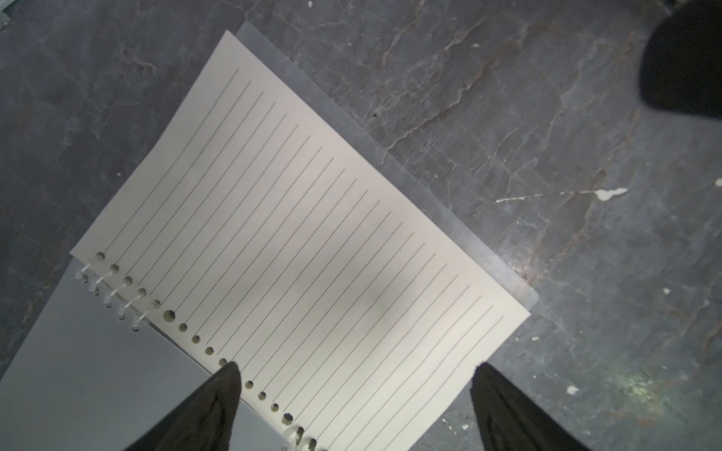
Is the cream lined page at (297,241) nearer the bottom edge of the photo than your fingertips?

No

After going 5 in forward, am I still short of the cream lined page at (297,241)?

No

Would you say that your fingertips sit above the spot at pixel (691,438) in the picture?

Yes

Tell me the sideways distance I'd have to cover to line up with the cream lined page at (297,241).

Left: 3 cm

